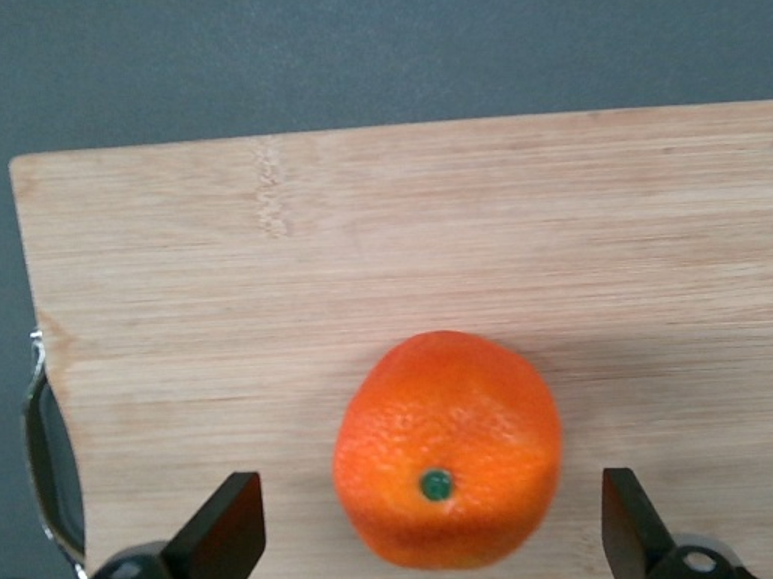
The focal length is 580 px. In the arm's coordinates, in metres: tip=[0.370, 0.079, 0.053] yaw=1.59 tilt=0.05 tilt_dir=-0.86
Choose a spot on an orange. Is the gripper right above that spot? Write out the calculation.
Orange: pixel (448, 450)
Spot straight below the gripper: (434, 508)
Offset right in the image ~ 0.005 m
Offset up in the image ~ 0.019 m
Image right, in the arm's axes = (cos(yaw), sin(yaw)) = (cos(1.59), sin(1.59)) = (-0.019, 1.000)
Image up, in the arm's axes = (-sin(yaw), cos(yaw)) = (-1.000, -0.019)
Move = offset right * image right + offset up * image up = 0.005 * (-0.019, 1.000) + 0.019 * (-1.000, -0.019) = (-0.019, 0.005) m
New position = tip + move = (0.370, 0.079) + (-0.019, 0.005) = (0.351, 0.084) m
Length of the move = sqrt((-0.019)**2 + 0.005**2) = 0.01965 m
Lined up (within 0.02 m)? 0.01965 < 0.02, so yes
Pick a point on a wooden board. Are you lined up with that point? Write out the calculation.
Wooden board: pixel (707, 254)
Spot straight below the gripper: (434, 508)
Offset right in the image ~ 0.090 m
Offset up in the image ~ 0.067 m
Image right, in the arm's axes = (cos(yaw), sin(yaw)) = (cos(1.59), sin(1.59)) = (-0.019, 1.000)
Image up, in the arm's axes = (-sin(yaw), cos(yaw)) = (-1.000, -0.019)
Move = offset right * image right + offset up * image up = 0.090 * (-0.019, 1.000) + 0.067 * (-1.000, -0.019) = (-0.069, 0.089) m
New position = tip + move = (0.370, 0.079) + (-0.069, 0.089) = (0.301, 0.168) m
Length of the move = sqrt((-0.069)**2 + 0.089**2) = 0.113 m
Lined up (within 0.02 m)? 0.113 >= 0.02, so no
